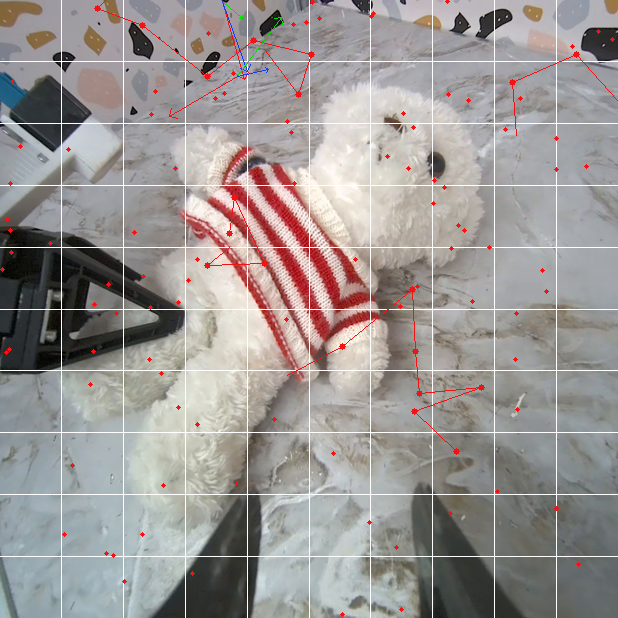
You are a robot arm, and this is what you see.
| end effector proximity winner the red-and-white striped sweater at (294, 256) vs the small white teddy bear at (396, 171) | red-and-white striped sweater |
